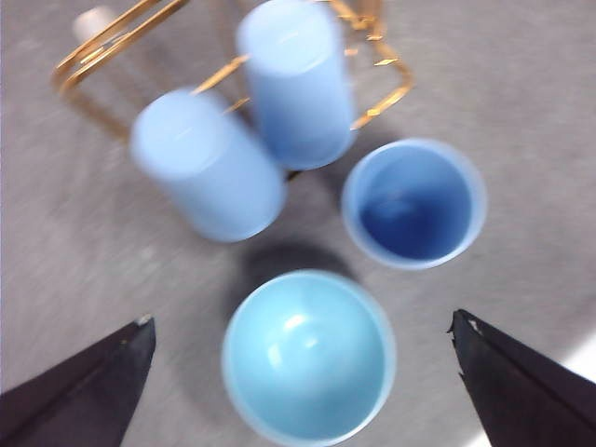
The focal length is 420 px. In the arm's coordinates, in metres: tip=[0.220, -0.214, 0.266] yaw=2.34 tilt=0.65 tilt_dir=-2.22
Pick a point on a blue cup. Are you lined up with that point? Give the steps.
Blue cup: at (309, 353)
Going straight down, the gripper lands at: (340, 340)
Offset right in the image ≈ -0.026 m
Offset up in the image ≈ -0.010 m
Image right, in the arm's axes = (cos(yaw), sin(yaw)) = (cos(2.34), sin(2.34)) = (-0.696, 0.718)
Image up, in the arm's axes = (-sin(yaw), cos(yaw)) = (-0.718, -0.696)
Move = offset right · image right + offset up · image up = -0.026 · (-0.696, 0.718) + (-0.010) · (-0.718, -0.696) = (0.025, -0.012) m
Target = tip + move = (0.220, -0.214) + (0.025, -0.012) = (0.245, -0.226) m
Distance to move = √(0.025² + (-0.012)²) = 0.028 m
Lined up (within 0.02 m)? 0.028 ≥ 0.02, so no
